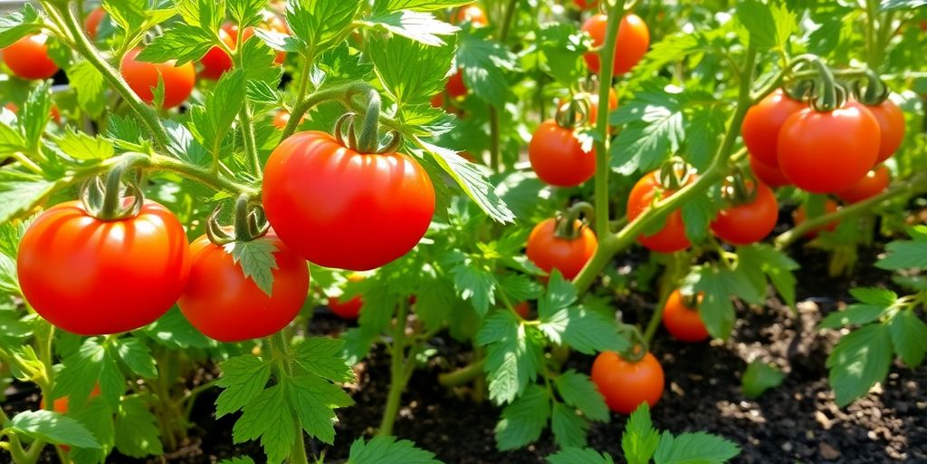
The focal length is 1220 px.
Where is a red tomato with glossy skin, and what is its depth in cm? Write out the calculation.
Location: (104, 267)
Edges: (18, 273), (189, 264)
Span in the image = sqrt((189 - 18)^2 + (273 - 264)^2) = 171 px
Actual span ≈ 7.5 cm
Distance from the camera = focal length * actual span / span in the image = 1220 * 7.5 / 171 = 53.5 cm
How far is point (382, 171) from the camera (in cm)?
54.5
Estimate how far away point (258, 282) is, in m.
0.56
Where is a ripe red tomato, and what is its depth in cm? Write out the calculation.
Location: (345, 201)
Edges: (265, 181), (430, 222)
Span in the image = sqrt((430 - 265)^2 + (222 - 181)^2) = 170 px
Actual span ≈ 7.6 cm
Distance from the camera = focal length * actual span / span in the image = 1220 * 7.6 / 170 = 54.5 cm
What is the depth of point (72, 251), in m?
0.53
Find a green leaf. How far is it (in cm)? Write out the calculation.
Location: (52, 429)
Edges: (10, 420), (100, 443)
Span in the image = sqrt((100 - 10)^2 + (443 - 420)^2) = 93 px
Actual span ≈ 5.2 cm
Distance from the camera = focal length * actual span / span in the image = 1220 * 5.2 / 93 = 68.2 cm
